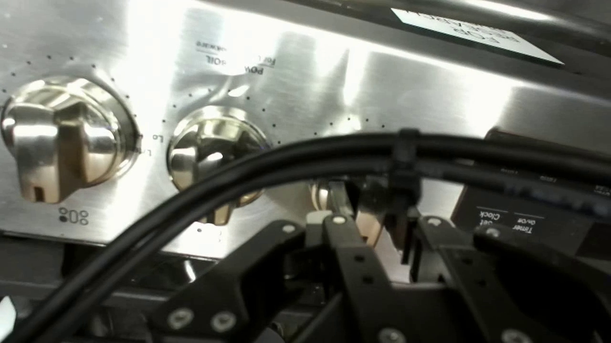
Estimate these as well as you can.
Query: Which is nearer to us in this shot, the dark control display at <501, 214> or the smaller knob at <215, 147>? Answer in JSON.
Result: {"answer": "smaller knob"}
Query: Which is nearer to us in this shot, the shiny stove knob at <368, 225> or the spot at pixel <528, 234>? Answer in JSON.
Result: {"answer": "shiny stove knob at <368, 225>"}
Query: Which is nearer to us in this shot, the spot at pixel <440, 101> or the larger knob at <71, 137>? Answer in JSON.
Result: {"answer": "larger knob at <71, 137>"}
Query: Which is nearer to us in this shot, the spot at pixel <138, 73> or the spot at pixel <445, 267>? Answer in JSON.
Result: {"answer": "spot at pixel <445, 267>"}
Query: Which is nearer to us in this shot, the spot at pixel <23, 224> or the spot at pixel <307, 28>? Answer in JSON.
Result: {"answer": "spot at pixel <307, 28>"}
